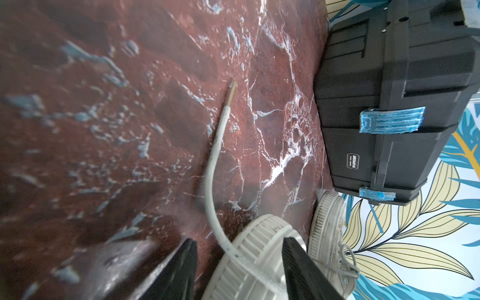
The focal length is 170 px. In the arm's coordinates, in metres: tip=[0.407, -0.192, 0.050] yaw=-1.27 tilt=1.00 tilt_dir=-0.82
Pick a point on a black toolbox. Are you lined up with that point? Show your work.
Black toolbox: pixel (400, 59)
Spot straight below the gripper: (202, 227)
Offset right in the picture ≈ 0.218 m
Offset up in the picture ≈ 0.141 m
Picture right, in the arm's axes = (cos(yaw), sin(yaw)) = (cos(-1.27), sin(-1.27)) = (0.296, -0.955)
Picture up, in the arm's axes = (-sin(yaw), cos(yaw)) = (0.955, 0.296)
Move = offset right · picture right + offset up · picture up = 0.218 · (0.296, -0.955) + 0.141 · (0.955, 0.296) = (0.199, -0.166) m
New position = tip + move = (0.407, -0.192) + (0.199, -0.166) = (0.606, -0.358) m
Distance to move = √(0.199² + (-0.166)²) = 0.259 m
Lined up (within 0.02 m)? 0.259 ≥ 0.02, so no
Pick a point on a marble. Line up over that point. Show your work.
Marble: pixel (117, 73)
Spot straight below the gripper: (202, 227)
Offset right in the picture ≈ -0.043 m
Offset up in the picture ≈ 0.083 m
Picture right, in the arm's axes = (cos(yaw), sin(yaw)) = (cos(-1.27), sin(-1.27)) = (0.296, -0.955)
Picture up, in the arm's axes = (-sin(yaw), cos(yaw)) = (0.955, 0.296)
Move = offset right · picture right + offset up · picture up = -0.043 · (0.296, -0.955) + 0.083 · (0.955, 0.296) = (0.067, 0.066) m
New position = tip + move = (0.407, -0.192) + (0.067, 0.066) = (0.474, -0.126) m
Distance to move = √(0.067² + 0.066²) = 0.094 m
Already lined up (within 0.02 m)? 0.094 ≥ 0.02, so no
